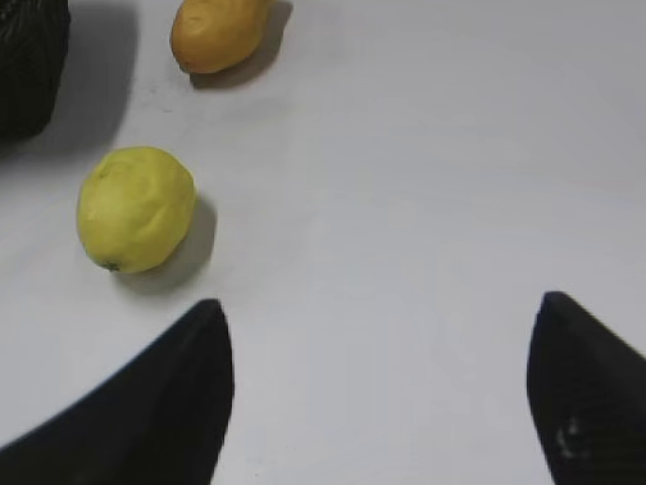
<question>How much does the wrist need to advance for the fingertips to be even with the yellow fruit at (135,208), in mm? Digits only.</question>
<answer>213</answer>
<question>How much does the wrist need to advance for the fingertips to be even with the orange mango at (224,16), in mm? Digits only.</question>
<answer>360</answer>
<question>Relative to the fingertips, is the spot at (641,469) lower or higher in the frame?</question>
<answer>Lower</answer>
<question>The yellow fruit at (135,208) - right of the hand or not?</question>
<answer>Nope</answer>
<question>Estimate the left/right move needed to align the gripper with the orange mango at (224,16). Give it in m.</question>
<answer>left by 0.104</answer>
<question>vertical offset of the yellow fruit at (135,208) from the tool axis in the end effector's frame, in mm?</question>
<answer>down by 62</answer>
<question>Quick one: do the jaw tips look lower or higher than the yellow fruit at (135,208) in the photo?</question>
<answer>Lower</answer>
